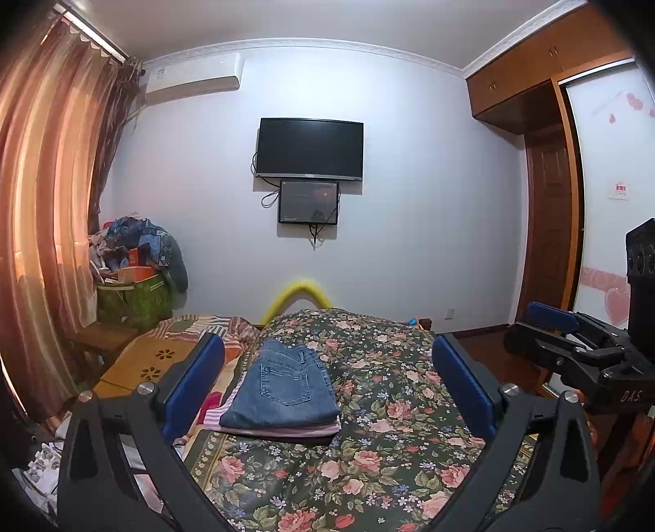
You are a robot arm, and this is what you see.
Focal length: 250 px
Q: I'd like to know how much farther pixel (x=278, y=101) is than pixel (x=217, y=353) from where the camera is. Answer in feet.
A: Pixel (x=278, y=101) is farther by 4.7 feet.
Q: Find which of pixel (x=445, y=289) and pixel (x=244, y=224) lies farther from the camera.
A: I'd go with pixel (x=445, y=289).
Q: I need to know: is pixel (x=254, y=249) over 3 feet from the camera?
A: yes
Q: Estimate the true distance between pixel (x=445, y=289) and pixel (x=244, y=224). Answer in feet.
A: Somewhere around 5.4 feet.
